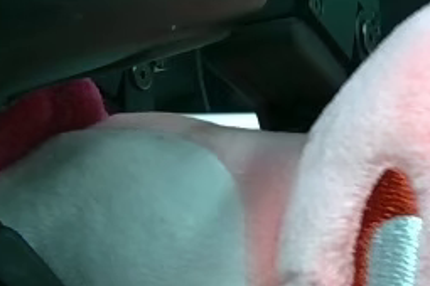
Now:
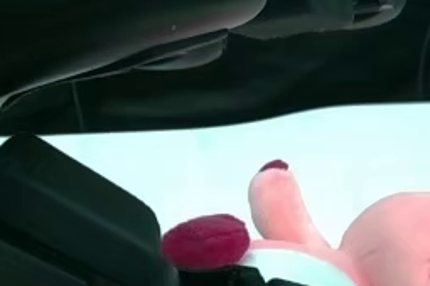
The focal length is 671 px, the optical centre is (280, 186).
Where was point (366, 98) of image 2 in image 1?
out of view
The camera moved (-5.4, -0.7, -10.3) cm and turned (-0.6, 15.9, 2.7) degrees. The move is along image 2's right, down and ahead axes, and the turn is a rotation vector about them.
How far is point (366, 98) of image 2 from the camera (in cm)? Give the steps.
In image 1: out of view, so can't triangulate
Estimated depth: about 91.0 cm
